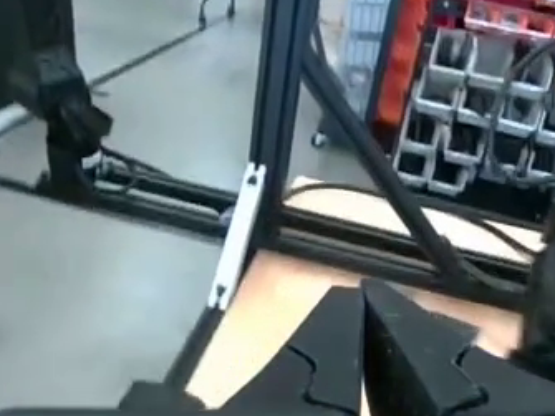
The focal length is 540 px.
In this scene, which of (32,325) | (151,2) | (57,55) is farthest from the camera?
(151,2)

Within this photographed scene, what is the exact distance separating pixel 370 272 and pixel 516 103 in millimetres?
1691

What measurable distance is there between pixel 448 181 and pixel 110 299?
1343mm

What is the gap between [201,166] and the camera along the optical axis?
8.048 ft

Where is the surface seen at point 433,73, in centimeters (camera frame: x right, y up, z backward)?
(60.4, 51.8, -203.2)

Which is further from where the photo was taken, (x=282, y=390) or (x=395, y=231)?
(x=395, y=231)

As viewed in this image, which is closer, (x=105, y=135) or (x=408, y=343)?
(x=408, y=343)

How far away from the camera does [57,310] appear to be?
1618 mm

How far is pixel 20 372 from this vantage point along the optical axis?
1432 millimetres

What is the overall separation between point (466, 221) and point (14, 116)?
248.2 cm

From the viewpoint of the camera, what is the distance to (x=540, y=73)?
6.366 feet

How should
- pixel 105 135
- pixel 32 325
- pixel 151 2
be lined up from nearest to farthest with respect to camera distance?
pixel 105 135, pixel 32 325, pixel 151 2

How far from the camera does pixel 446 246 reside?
56.9 centimetres

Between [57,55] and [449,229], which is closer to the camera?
[57,55]

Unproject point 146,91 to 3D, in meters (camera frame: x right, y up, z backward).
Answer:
(-0.737, 0.658, -3.077)

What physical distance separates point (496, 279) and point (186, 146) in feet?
7.112

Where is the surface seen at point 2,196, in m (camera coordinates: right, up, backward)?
(-1.051, 0.044, -2.107)

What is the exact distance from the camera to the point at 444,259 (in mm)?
570

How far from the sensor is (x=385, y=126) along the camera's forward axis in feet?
7.980

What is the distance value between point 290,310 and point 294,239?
10.1 centimetres

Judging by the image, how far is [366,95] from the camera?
8.441 ft

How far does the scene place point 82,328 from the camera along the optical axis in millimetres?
1563

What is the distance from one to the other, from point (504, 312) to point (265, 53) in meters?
0.369
